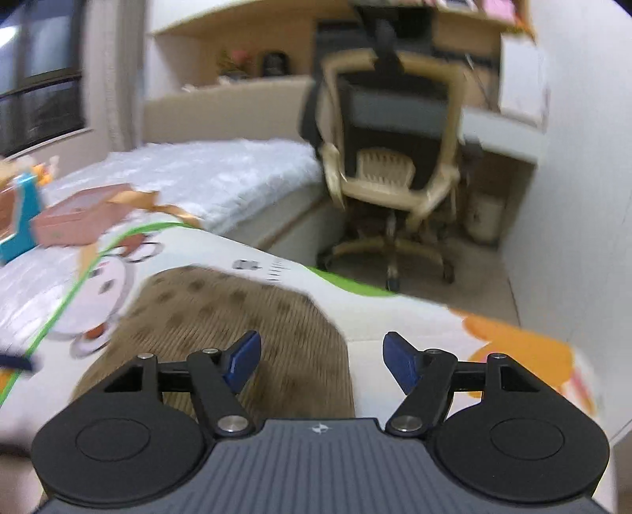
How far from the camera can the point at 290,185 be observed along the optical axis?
872mm

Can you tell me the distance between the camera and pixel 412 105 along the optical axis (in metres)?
0.776

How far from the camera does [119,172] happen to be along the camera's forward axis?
105.0 cm

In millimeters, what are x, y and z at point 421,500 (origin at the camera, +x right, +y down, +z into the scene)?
(16, 36, 33)

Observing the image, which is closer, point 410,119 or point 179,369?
point 179,369

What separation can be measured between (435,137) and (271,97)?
855mm

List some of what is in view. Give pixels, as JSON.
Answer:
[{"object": "pink box", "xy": [75, 218]}]

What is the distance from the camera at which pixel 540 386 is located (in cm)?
6.1

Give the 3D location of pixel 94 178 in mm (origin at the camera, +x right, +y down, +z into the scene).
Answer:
(-1034, -407, 1006)

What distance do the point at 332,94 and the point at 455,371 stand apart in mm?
997

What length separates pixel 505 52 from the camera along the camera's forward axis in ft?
2.950

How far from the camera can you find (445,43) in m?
1.254

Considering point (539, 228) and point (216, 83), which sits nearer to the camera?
point (539, 228)

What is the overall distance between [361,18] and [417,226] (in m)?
0.702

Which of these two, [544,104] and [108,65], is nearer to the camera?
[544,104]

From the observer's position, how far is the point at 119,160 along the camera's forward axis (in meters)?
1.299

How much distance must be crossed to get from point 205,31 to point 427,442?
97.51 inches

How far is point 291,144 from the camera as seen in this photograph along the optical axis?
1316 mm
